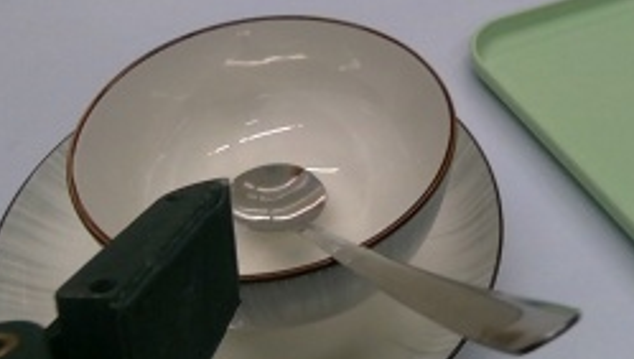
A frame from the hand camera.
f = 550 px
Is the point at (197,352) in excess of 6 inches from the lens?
No
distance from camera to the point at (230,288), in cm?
Estimated at 9.8 centimetres.
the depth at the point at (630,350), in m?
Estimated at 0.180 metres.
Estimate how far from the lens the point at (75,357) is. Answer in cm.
It's 7.0 centimetres away.
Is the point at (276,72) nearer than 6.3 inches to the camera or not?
No
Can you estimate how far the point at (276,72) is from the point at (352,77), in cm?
Estimated: 3.0 centimetres.
